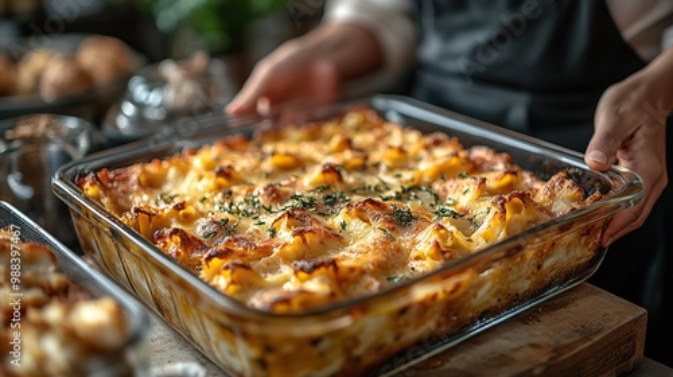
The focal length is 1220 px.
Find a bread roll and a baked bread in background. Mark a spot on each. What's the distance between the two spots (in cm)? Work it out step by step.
Bread roll: pixel (105, 58), depth ≈ 156.7 cm
Baked bread in background: pixel (63, 78), depth ≈ 148.0 cm
Offset across the image ≈ 4.8 cm
Depth offset = 156.7 - 148.0 = 8.7 cm
Total distance = √(offset across the image² + depth offset²) = √(4.8² + 8.7²) = 9.9 cm
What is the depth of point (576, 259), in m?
1.00
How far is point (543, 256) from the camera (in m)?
0.97
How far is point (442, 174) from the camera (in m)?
1.09
